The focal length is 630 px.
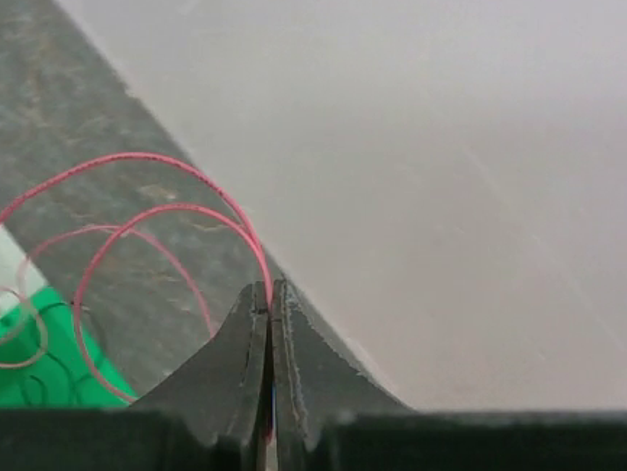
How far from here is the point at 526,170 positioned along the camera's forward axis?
444 millimetres

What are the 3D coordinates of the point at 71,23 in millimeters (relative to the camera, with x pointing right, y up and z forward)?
(-228, 199, 571)

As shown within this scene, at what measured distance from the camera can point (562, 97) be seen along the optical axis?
405 millimetres

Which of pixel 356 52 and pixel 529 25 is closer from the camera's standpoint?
pixel 529 25

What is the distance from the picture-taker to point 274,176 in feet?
1.846

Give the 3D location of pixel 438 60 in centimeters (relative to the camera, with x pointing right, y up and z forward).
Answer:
(8.5, 12.0, 43.1)

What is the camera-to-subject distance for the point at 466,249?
19.91 inches

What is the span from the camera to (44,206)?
19.31 inches

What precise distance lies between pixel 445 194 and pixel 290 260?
0.604 feet

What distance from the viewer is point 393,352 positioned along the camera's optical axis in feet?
2.007

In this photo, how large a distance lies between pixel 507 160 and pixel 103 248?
1.043ft

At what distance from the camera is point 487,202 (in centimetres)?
47.2

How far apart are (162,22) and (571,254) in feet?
1.241

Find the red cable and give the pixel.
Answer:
(132, 157)

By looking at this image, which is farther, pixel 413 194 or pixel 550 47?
pixel 413 194

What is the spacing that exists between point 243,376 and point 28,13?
1.853 feet

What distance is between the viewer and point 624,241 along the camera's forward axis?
17.24 inches

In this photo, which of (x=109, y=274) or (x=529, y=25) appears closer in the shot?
(x=529, y=25)
